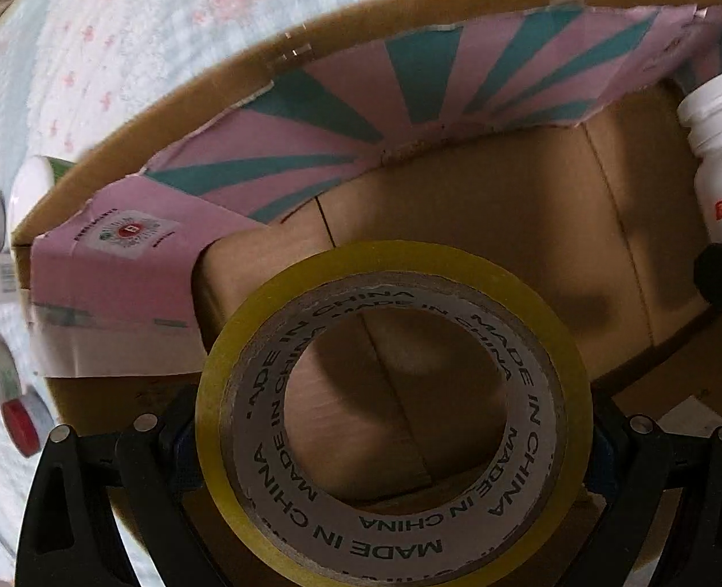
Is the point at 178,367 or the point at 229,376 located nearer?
the point at 229,376

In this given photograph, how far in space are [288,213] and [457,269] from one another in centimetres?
10.4

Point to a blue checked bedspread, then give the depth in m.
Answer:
(224, 6), 0.154 m

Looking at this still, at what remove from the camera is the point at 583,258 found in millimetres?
144

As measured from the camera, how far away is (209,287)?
0.169 metres

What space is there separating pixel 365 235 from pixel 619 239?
12.7cm

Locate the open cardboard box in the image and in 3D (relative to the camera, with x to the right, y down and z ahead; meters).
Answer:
(510, 194), at (0.069, -0.045, 0.148)

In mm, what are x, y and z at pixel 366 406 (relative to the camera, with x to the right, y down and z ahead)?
(2, 54, 161)

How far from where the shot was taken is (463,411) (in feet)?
0.511

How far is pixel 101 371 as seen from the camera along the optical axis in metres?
0.108

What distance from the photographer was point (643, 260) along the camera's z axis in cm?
13.8

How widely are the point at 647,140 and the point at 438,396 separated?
0.591 feet

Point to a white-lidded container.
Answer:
(32, 183)

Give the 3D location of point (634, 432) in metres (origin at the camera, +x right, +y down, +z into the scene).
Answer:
(0.065, 0.036, 0.062)

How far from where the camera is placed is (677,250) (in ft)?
0.438

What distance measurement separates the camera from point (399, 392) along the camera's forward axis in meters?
0.158

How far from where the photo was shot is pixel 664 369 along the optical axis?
134 mm

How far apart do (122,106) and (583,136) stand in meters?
0.277

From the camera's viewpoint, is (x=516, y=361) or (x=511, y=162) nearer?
(x=516, y=361)

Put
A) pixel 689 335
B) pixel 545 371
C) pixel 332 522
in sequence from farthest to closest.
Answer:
pixel 689 335, pixel 332 522, pixel 545 371

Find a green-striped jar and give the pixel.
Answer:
(0, 369)

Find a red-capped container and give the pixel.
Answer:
[23,418]
